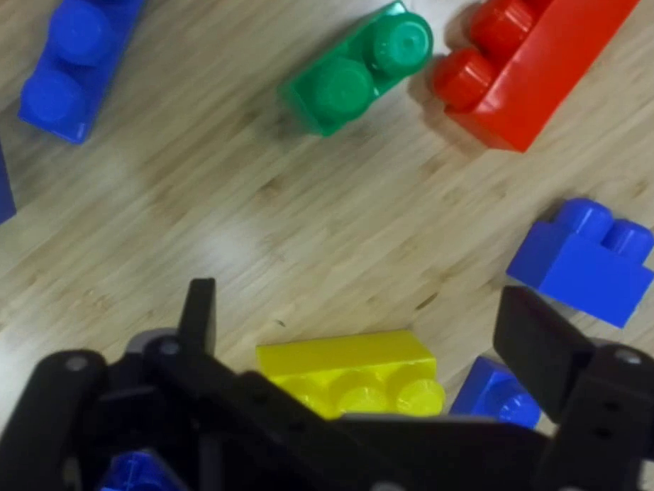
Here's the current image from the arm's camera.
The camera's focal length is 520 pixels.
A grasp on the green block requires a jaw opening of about 30 mm.
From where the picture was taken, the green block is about 222 mm away.
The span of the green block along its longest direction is 67 mm.
